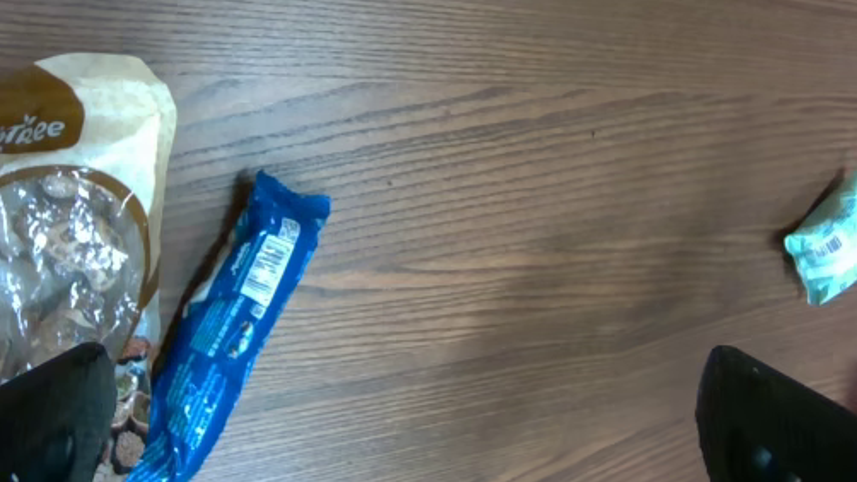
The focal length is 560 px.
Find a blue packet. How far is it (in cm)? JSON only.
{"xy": [234, 306], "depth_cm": 29.3}
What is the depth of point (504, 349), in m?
0.41
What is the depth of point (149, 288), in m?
0.28
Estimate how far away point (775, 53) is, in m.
0.51
